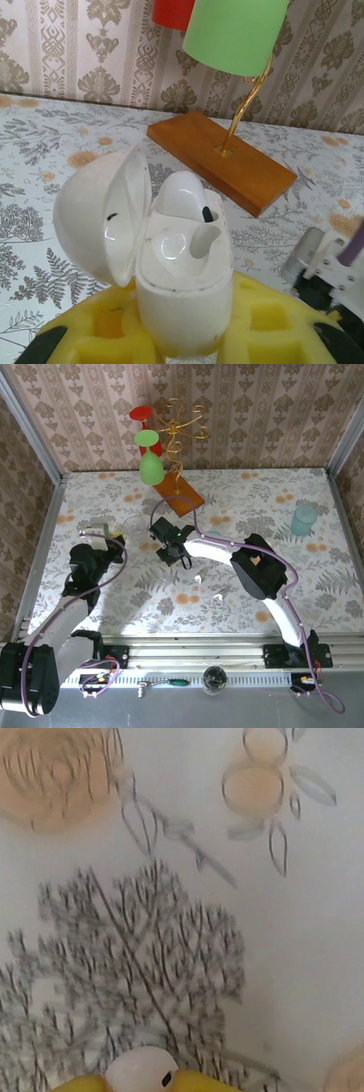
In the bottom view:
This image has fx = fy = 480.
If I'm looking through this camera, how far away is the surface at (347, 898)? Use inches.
4.0 inches

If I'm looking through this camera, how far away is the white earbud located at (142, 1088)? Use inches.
3.5 inches

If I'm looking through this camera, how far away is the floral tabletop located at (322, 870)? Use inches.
4.0 inches

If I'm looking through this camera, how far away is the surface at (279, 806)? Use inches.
4.0 inches

